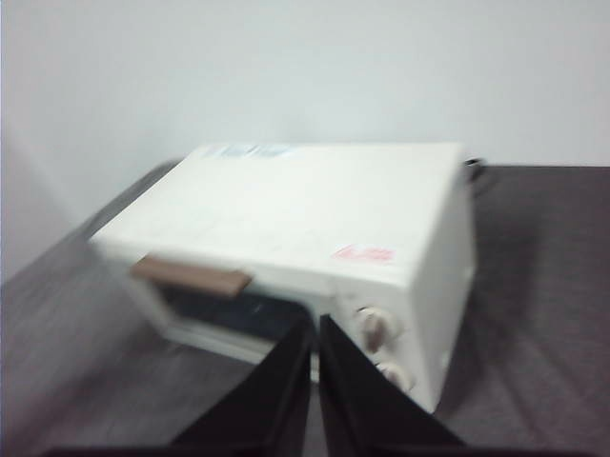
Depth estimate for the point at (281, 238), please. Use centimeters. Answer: 38.4
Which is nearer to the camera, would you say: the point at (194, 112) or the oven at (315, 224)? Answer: oven at (315, 224)
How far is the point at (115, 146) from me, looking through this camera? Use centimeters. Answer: 114.7
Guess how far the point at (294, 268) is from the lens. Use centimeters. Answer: 35.0
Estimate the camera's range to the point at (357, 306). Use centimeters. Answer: 34.2
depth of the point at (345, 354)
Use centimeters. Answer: 9.6
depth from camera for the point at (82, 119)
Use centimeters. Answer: 112.2
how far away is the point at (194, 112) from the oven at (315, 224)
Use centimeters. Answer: 67.7
